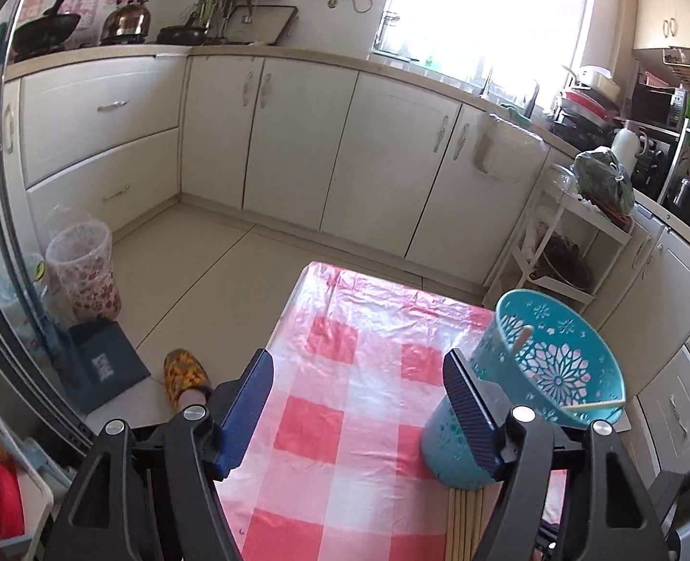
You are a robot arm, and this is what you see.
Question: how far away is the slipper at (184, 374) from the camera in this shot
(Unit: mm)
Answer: 579 mm.

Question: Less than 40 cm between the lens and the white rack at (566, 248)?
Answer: No.

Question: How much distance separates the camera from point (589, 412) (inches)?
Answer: 5.6 in.

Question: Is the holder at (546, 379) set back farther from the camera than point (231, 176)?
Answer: No.

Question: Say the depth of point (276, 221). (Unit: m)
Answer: 1.246 m.

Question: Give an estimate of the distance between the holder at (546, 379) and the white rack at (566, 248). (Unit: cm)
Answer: 97.9 cm.

